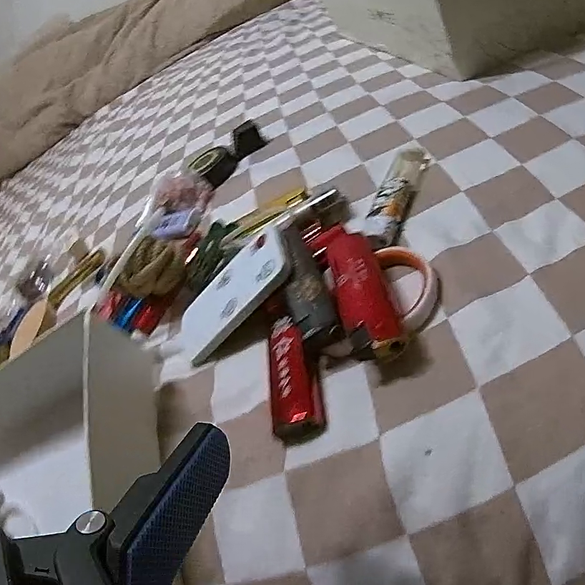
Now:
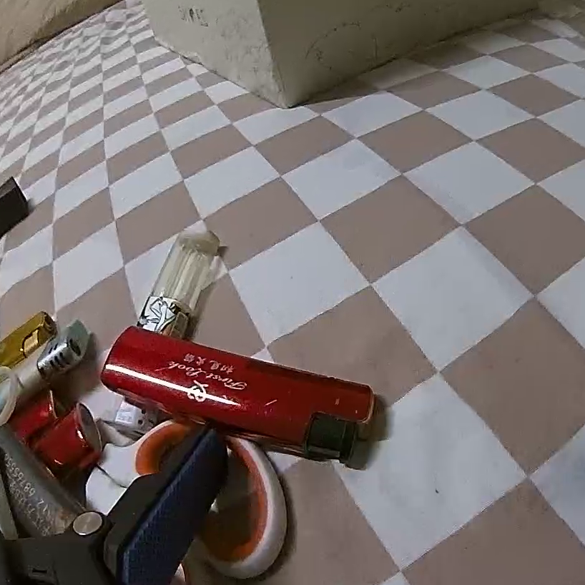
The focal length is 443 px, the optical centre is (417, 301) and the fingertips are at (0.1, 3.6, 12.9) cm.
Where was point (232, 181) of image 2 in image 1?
[432, 120]
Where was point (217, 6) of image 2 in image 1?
[403, 10]
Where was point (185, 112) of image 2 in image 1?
[385, 83]
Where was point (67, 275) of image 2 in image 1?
[315, 171]
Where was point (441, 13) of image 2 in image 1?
[567, 15]
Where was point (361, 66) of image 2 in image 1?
[511, 53]
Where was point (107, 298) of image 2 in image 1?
[352, 179]
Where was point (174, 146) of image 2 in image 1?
[383, 102]
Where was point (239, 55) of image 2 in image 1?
[423, 45]
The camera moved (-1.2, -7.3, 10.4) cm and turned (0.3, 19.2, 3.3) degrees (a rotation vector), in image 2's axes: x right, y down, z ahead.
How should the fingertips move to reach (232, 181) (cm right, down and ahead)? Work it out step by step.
In image 1: (432, 120)
Lens distortion: too large to triangulate
Estimated depth ~ 18.5 cm
Right of the camera ~ -8.5 cm
Down from the camera ~ -5.5 cm
From the fingertips = (right, down, depth) - fingertips = (-8.5, -5.5, 18.5) - (0.1, 3.6, 12.9) = (-8.6, -9.1, 5.6) cm
Would closing now pinch that exact spot? no
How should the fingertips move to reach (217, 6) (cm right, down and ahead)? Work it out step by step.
In image 1: (403, 10)
Lens distortion: too large to triangulate
Estimated depth ~ 20.5 cm
Right of the camera ~ -12.2 cm
Down from the camera ~ -18.1 cm
From the fingertips = (right, down, depth) - fingertips = (-12.2, -18.1, 20.5) - (0.1, 3.6, 12.9) = (-12.3, -21.7, 7.6) cm
Would closing now pinch that exact spot? no
